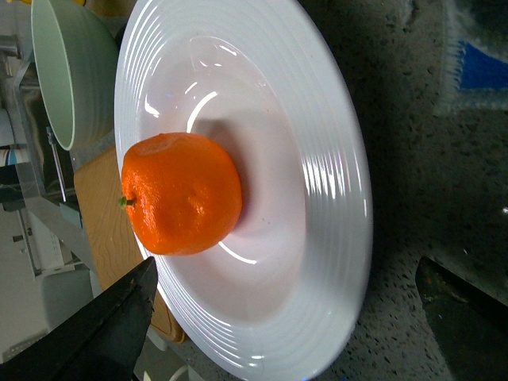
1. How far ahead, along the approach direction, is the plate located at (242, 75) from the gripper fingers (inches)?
3.5 in
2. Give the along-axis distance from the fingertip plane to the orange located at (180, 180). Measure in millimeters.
59 mm
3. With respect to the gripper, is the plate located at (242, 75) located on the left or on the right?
left
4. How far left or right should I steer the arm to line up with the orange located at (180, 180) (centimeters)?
4.4 cm to the left
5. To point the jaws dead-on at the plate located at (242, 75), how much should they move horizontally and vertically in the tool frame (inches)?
0.6 in to the left, then 1.7 in up
